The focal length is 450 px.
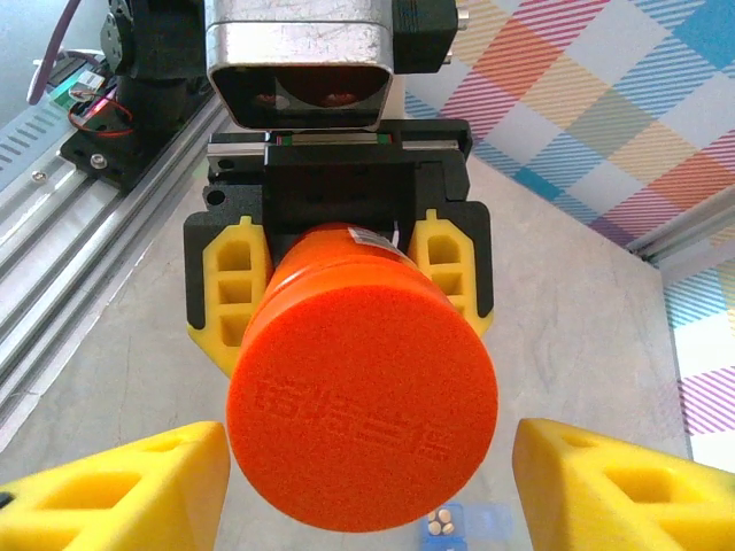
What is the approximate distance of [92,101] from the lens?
1.418 ft

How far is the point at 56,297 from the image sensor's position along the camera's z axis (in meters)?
0.359

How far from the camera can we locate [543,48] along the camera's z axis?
0.610m

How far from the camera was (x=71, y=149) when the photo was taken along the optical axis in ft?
1.345

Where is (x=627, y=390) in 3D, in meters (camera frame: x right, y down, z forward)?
(0.354, 0.152, 0.597)

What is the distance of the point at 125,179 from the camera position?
422 millimetres

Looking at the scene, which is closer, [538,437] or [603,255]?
[538,437]

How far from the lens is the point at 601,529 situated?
6.1 cm

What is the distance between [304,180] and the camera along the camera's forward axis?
0.516 ft

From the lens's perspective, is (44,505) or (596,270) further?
(596,270)

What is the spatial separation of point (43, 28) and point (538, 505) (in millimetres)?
611

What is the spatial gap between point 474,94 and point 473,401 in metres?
0.701

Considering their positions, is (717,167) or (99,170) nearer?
(99,170)

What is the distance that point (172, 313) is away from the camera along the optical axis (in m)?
0.392

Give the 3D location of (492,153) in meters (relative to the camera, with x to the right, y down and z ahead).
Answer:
(0.220, -0.210, 0.763)

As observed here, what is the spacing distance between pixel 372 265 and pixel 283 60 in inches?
2.13

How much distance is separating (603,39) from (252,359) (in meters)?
0.689

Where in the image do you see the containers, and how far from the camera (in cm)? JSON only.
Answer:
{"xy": [482, 522], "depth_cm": 42.7}
